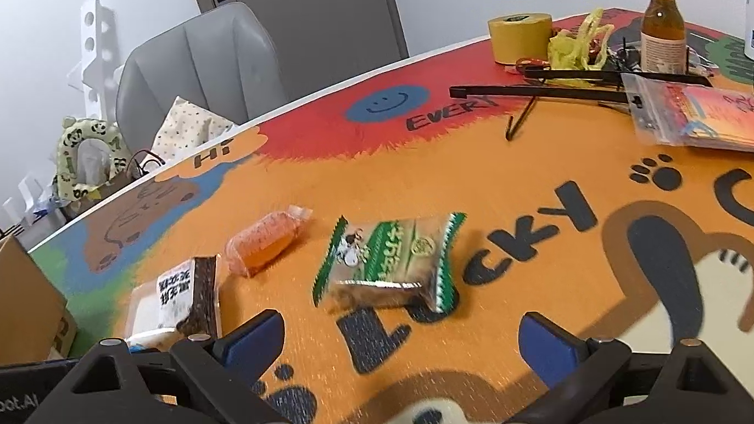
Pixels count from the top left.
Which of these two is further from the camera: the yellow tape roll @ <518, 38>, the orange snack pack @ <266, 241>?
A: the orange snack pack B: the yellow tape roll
B: the yellow tape roll
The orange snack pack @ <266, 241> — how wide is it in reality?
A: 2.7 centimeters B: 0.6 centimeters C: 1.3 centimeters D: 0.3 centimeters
A: 2.7 centimeters
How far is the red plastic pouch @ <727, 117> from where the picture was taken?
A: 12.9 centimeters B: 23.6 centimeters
B: 23.6 centimeters
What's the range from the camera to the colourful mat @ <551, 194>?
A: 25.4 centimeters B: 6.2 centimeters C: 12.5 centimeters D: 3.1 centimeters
A: 25.4 centimeters
